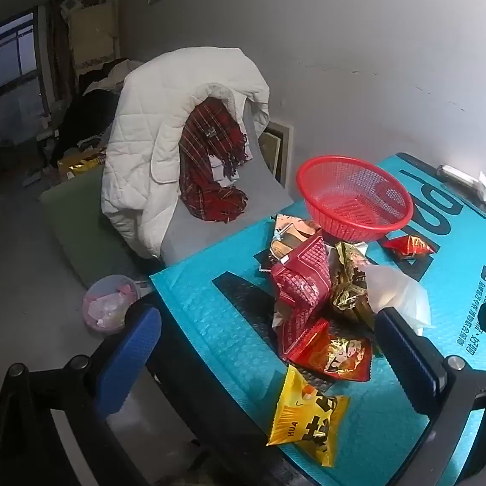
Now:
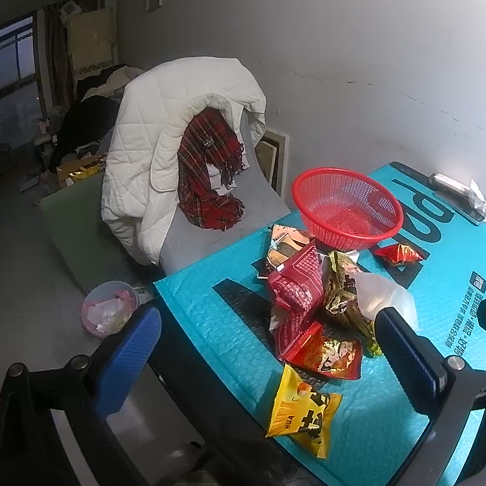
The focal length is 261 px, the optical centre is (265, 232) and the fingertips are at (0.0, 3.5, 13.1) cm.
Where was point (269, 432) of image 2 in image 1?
[271, 440]
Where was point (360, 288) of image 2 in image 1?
[370, 282]
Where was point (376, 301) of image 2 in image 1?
[388, 296]
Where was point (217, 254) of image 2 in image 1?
[217, 245]
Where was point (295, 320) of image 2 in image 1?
[300, 317]
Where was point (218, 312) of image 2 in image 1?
[217, 307]
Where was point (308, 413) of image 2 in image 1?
[313, 419]
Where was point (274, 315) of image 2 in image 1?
[277, 310]
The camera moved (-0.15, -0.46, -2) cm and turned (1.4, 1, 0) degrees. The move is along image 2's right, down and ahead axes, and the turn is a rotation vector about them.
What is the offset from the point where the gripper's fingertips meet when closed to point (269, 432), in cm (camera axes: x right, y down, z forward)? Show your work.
Match in image 1: (271, 440)
Lens distortion: too large to triangulate
Depth ≈ 16.0 cm
Right of the camera ≈ 0.3 cm
Down from the camera ≈ 15.7 cm
From the fingertips = (right, down, depth) - fingertips = (0.3, 15.7, 16.0) - (0.0, 3.5, 13.1) = (0.3, 12.2, 2.9) cm
Between the fingers? no
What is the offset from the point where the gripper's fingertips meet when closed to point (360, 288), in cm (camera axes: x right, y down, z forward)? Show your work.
Match in image 1: (370, 282)
Lens distortion: small
With the camera's turn undone = (370, 282) rotated by (-1.4, -1, 0) degrees = (365, 288)
Disparity in x = 365 - 360 = 5 px, too small to triangulate
Depth ≈ 23.4 cm
Right of the camera ≈ 9.1 cm
Down from the camera ≈ 5.3 cm
From the fingertips = (right, down, depth) - fingertips = (9.1, 5.3, 23.4) - (0.0, 3.5, 13.1) = (9.1, 1.8, 10.3) cm
Between the fingers? no
